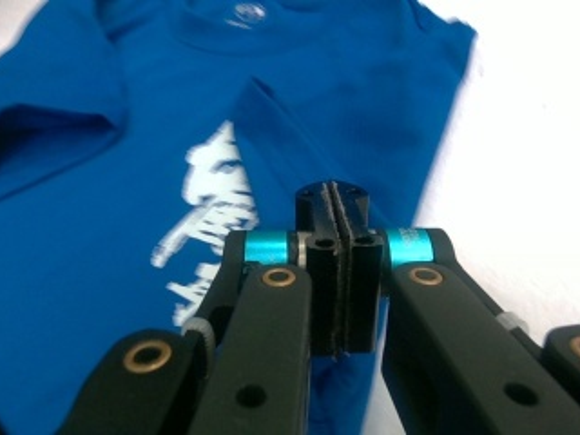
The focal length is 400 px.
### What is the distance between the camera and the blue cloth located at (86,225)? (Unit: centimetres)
about 17.1 centimetres

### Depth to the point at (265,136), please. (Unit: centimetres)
about 16.4 centimetres

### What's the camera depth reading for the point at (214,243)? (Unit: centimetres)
about 14.8 centimetres

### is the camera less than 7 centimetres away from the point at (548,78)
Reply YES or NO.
NO

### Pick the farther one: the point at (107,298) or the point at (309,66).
the point at (309,66)

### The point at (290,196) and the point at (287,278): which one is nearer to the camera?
the point at (287,278)

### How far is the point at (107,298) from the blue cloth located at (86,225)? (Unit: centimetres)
about 4.0 centimetres

